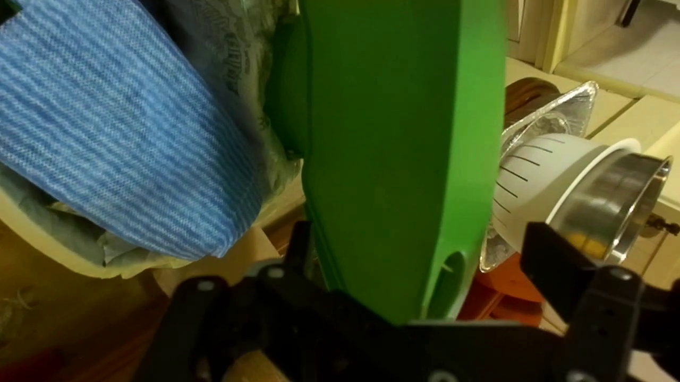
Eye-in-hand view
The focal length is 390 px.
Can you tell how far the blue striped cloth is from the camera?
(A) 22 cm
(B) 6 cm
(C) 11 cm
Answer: A
